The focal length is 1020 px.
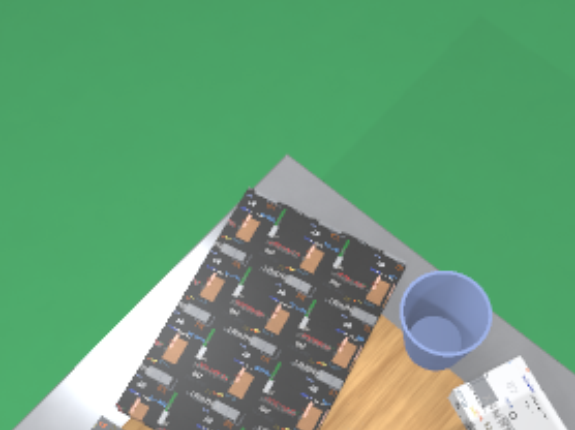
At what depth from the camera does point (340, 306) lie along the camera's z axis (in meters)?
0.915

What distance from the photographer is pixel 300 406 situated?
874 millimetres

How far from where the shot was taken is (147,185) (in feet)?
6.424

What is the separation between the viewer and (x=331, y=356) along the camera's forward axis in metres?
0.894

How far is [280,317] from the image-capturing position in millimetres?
911
